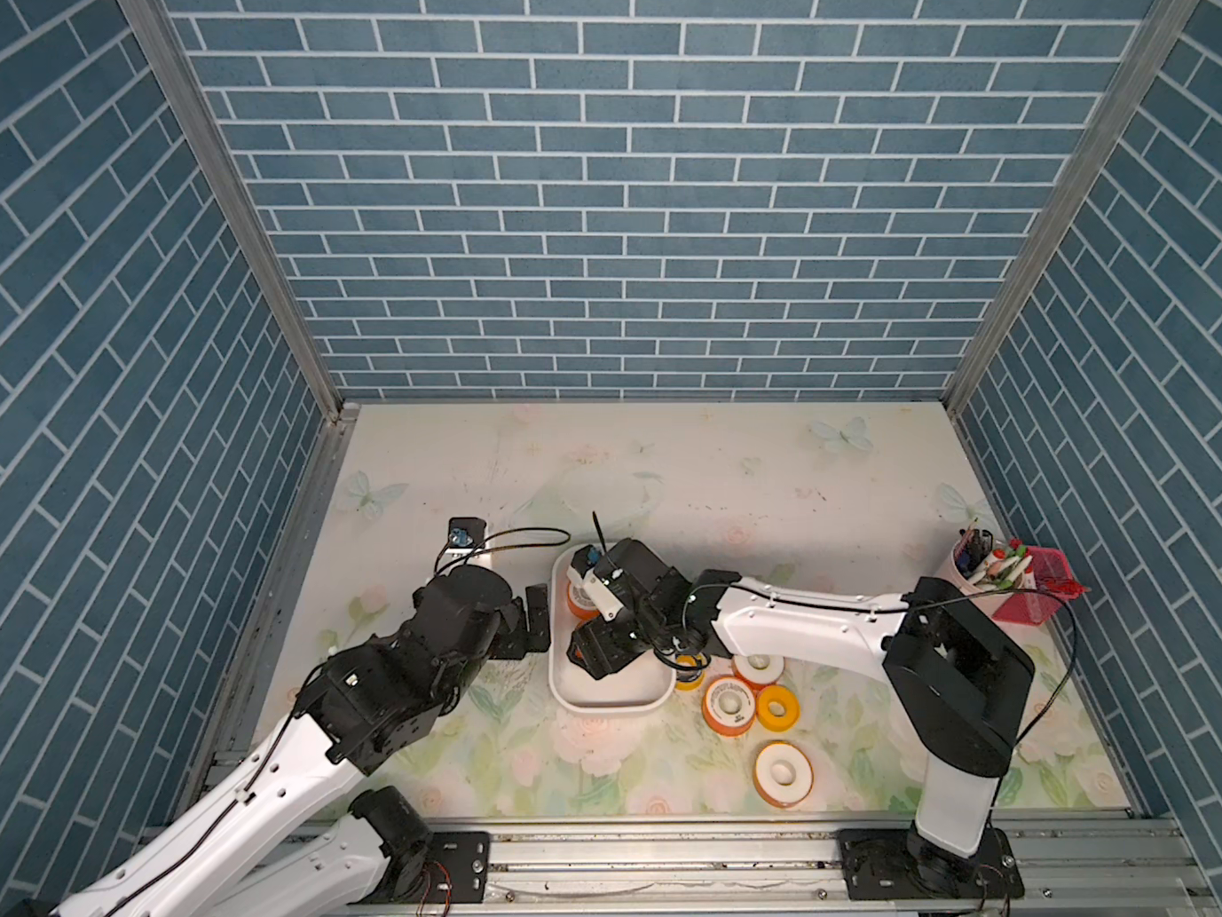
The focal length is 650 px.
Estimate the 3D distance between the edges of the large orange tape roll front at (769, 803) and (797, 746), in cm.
7.6
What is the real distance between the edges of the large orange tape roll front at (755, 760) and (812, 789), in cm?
7.4
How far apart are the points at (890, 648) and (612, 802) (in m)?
0.467
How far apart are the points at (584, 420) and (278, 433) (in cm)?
52.0
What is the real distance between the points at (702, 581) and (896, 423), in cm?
73.3
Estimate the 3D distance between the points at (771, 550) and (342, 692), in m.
0.704
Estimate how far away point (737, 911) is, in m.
0.728
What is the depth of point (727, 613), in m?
0.616
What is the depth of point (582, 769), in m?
0.827
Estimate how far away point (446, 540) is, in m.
0.617
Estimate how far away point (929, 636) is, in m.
0.531
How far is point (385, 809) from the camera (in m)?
0.670
